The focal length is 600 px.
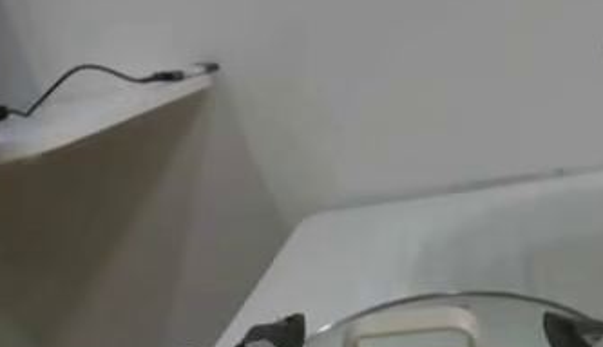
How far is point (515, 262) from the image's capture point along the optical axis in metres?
0.529

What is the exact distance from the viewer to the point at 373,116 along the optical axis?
766 millimetres

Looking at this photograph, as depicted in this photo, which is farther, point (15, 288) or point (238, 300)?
point (15, 288)

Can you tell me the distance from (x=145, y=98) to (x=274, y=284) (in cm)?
23.6

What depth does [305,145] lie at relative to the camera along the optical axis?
803mm

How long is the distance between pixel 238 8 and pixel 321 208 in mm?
281

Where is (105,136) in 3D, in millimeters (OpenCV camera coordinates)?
(-266, -51, 876)

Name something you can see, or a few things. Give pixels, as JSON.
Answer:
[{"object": "cover", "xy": [413, 337]}]

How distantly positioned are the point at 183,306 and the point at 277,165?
0.908 ft

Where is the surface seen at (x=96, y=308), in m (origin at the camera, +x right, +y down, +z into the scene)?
(-0.311, 0.209, 0.971)

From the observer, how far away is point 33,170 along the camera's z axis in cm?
92.7

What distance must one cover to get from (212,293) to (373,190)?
0.297 metres

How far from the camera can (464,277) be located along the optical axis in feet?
1.739

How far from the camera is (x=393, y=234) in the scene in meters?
0.678

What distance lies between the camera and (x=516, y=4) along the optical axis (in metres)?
0.677

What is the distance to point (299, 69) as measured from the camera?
0.775 metres

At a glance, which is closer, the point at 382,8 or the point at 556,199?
the point at 556,199

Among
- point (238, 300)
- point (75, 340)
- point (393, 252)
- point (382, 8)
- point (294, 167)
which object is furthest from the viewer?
point (75, 340)
